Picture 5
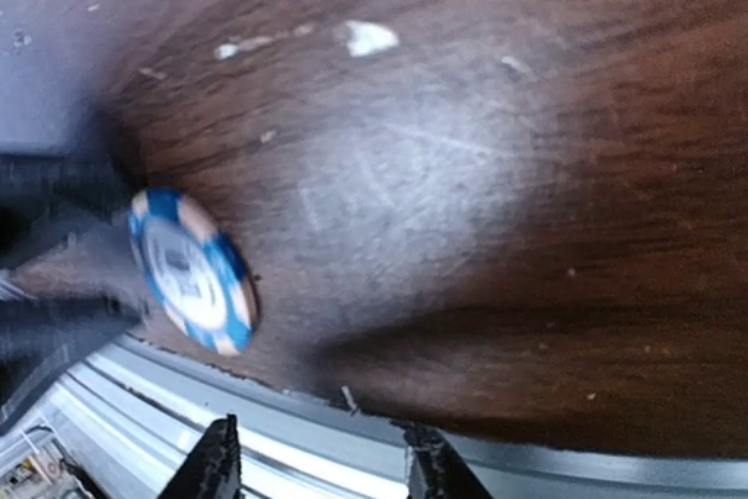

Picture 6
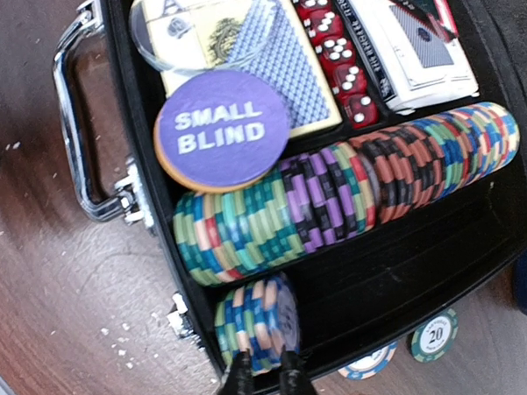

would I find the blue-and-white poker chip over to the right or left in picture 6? right
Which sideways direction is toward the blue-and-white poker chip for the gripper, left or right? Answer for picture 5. left
